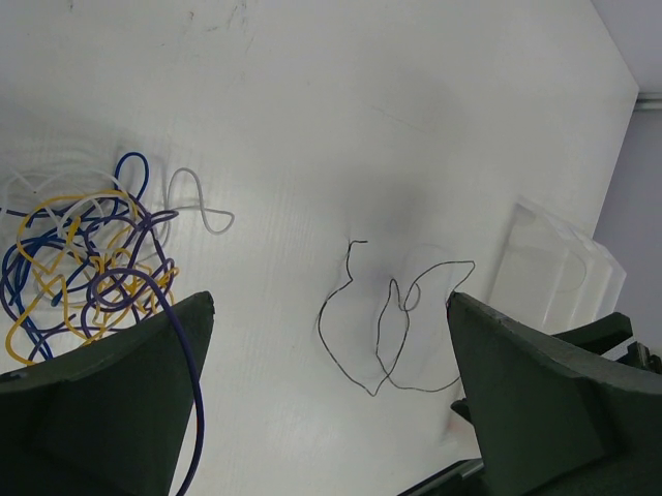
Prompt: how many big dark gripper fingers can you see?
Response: two

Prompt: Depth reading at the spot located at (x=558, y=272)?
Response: Roughly 49.7 cm.

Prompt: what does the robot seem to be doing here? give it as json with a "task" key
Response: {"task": "sorting or picking up loose strands"}

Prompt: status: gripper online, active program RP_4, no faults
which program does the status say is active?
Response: the active program is RP_4.

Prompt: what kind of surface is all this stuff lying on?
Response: a plain white tabletop

